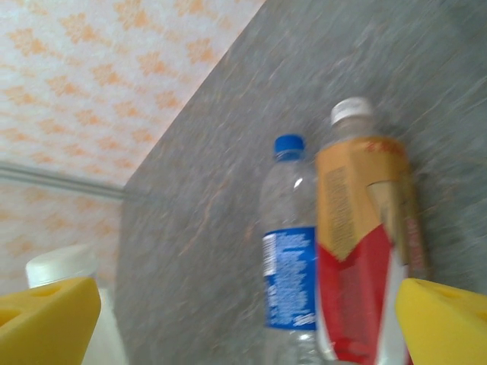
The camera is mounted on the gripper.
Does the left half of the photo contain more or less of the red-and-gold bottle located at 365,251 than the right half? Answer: less
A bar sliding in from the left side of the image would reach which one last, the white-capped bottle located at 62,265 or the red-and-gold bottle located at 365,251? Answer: the red-and-gold bottle
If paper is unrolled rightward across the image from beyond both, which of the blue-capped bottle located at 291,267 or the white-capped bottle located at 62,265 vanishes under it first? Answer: the white-capped bottle
